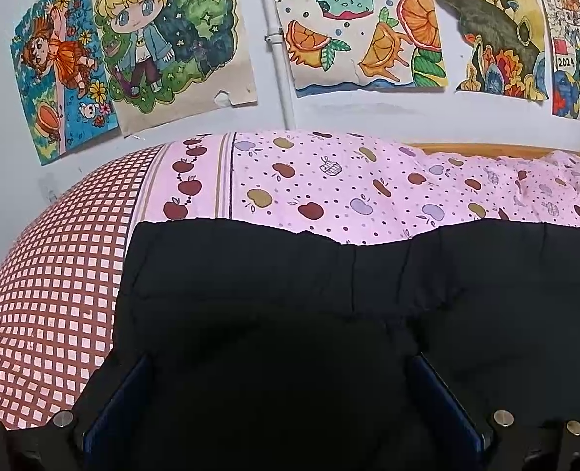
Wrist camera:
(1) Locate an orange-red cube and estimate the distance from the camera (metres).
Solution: I can't spot any orange-red cube.
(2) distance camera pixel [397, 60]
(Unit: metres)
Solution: I'd say 0.407 m.
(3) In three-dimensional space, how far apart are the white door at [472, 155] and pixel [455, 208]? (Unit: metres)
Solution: I can't find the white door in this picture.
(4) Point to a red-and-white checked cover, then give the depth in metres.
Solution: [43, 299], 0.140 m
